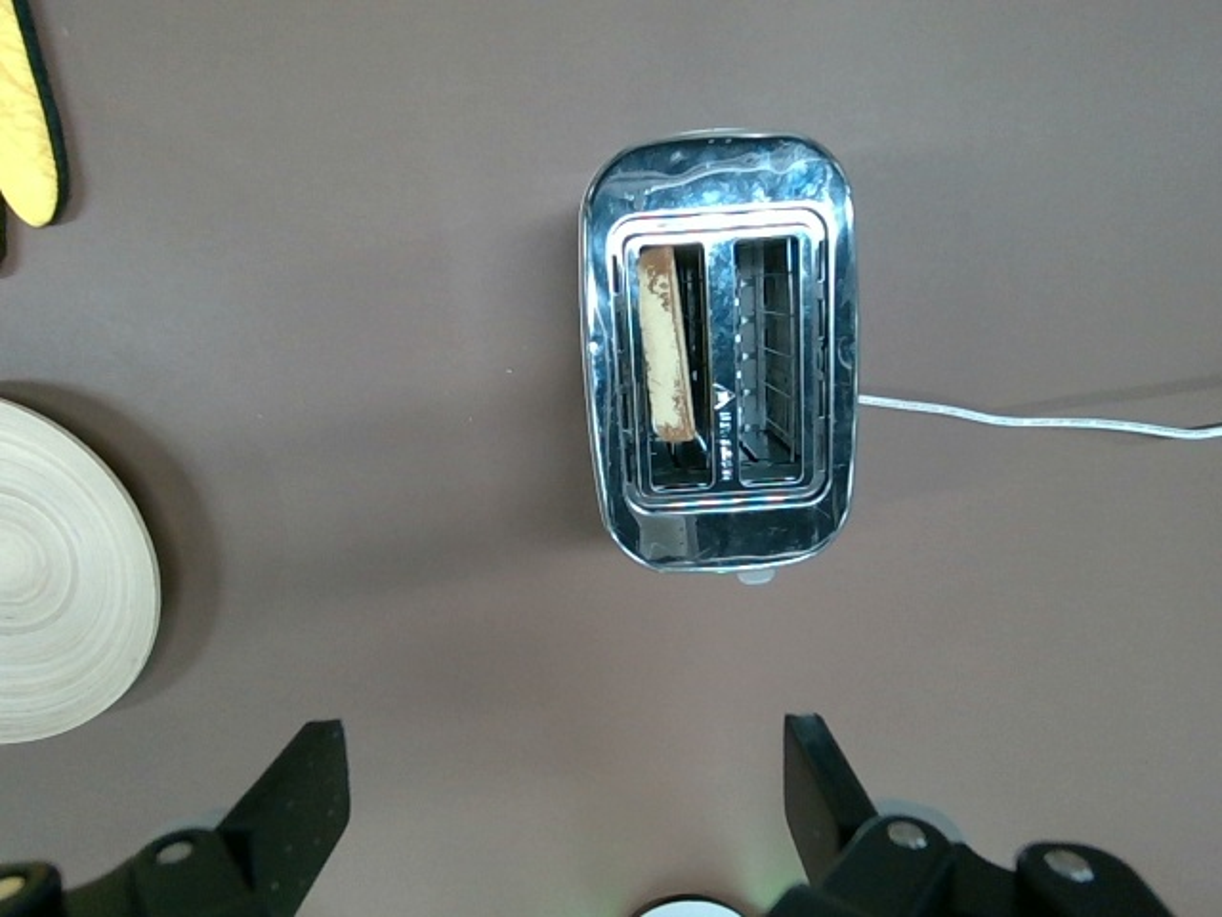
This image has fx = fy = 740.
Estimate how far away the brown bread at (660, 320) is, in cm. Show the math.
Physical size ~ 10.7 cm
Endpoints: (653, 249), (674, 441)
Apparent size = sqrt((674 - 653)**2 + (441 - 249)**2) = 193 px
Depth = focal length * physical size / apparent size = 740 * 10.7 / 193 = 41.0 cm
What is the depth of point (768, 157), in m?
0.39
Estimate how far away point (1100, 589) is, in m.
0.63
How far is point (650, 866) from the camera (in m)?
0.70
